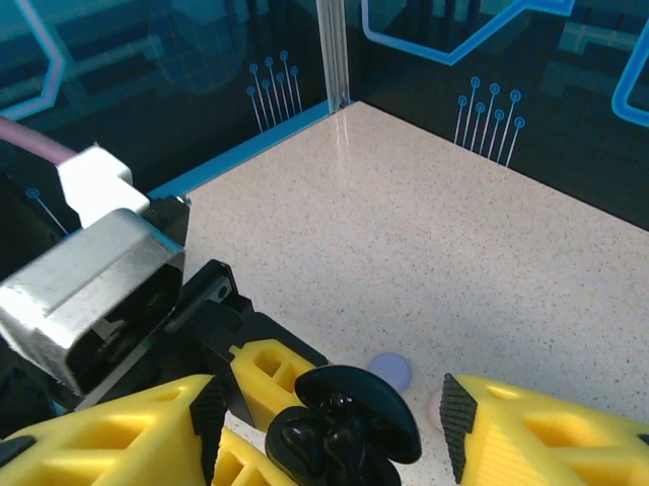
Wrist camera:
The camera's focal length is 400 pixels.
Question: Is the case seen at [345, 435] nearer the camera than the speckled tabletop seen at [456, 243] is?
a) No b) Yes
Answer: b)

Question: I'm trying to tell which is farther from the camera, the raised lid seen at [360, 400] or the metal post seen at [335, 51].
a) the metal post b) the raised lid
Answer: a)

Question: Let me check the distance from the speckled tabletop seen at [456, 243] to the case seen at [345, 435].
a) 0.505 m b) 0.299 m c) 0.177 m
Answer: a)

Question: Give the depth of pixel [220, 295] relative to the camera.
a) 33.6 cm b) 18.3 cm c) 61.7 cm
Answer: b)

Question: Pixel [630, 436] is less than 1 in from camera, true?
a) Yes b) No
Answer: b)

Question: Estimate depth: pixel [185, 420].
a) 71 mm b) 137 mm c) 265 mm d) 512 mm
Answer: a)

